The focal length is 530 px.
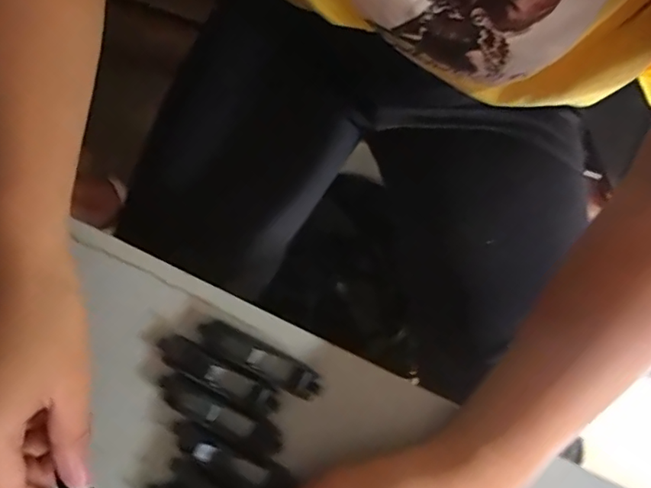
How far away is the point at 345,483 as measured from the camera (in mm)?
258

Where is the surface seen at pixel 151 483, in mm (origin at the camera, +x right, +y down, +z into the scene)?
(-96, 133, 288)

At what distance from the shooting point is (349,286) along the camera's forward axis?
614 mm

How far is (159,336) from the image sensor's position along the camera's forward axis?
30.2 cm

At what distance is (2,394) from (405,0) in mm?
274

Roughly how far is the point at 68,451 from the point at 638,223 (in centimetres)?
30.1

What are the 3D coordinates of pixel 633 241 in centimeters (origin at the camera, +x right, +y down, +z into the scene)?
(15.3, -0.1, 27.6)

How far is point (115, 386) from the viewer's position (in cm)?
30.2

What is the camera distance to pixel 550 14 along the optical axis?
27.1 cm

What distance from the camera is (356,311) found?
62.0 cm

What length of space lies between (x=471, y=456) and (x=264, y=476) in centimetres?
11.2

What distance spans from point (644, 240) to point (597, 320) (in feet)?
0.154

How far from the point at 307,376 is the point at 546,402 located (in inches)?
4.68

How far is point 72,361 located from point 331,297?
15.65 inches

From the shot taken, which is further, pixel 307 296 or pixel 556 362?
pixel 307 296

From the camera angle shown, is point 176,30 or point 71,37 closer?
point 71,37

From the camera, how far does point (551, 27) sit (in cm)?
27.9

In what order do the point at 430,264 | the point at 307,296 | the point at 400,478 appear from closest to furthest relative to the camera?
the point at 400,478
the point at 430,264
the point at 307,296

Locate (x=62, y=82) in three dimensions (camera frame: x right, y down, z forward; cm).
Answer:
(-14.7, -9.0, 28.8)

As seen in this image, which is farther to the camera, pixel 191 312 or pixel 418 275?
pixel 418 275

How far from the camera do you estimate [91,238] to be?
310 mm

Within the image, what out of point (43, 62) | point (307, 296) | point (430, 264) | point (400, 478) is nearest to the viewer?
point (400, 478)

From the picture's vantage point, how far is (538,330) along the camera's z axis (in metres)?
0.285
